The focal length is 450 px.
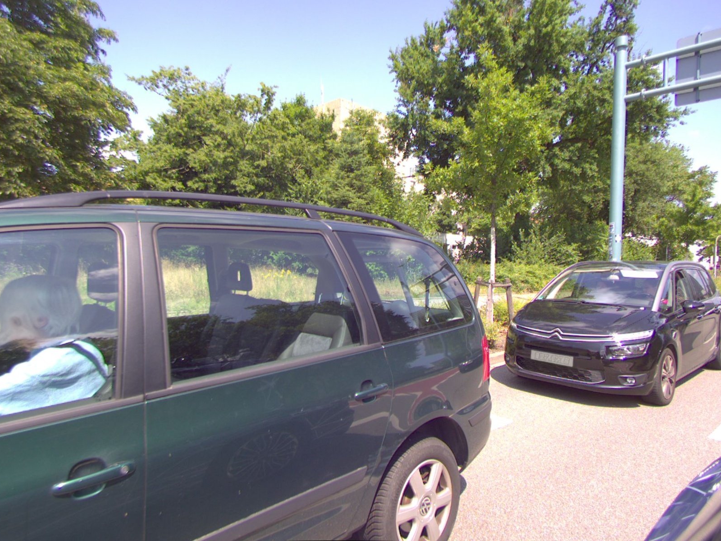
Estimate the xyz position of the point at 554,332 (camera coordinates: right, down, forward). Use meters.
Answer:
(2.24, 0.68, 5.29)

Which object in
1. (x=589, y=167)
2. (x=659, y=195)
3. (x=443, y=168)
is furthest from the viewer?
(x=659, y=195)

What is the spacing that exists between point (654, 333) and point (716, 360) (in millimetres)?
3049

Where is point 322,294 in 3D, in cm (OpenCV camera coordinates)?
(-30, 18, 353)

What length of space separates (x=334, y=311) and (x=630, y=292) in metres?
6.25

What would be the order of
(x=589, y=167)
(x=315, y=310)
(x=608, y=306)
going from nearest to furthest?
(x=315, y=310), (x=608, y=306), (x=589, y=167)

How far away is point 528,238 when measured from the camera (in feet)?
84.5

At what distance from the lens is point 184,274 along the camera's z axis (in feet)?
5.55

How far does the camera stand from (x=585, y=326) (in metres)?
5.12

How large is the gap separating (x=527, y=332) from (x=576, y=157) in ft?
69.6

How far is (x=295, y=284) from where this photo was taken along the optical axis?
2.21 meters

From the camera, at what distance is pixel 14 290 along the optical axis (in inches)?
56.5

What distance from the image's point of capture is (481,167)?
872 cm

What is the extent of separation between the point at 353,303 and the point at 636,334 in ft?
11.2

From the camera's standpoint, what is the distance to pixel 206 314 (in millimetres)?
3089

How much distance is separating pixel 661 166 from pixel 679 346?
3410 centimetres

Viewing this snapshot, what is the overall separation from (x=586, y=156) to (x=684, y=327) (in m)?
20.8

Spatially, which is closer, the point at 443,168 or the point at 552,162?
the point at 443,168

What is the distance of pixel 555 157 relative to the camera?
2369 centimetres

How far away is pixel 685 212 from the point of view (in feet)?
58.5

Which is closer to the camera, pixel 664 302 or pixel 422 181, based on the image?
pixel 664 302

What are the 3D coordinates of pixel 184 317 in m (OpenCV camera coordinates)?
(-1.20, 0.31, 2.99)
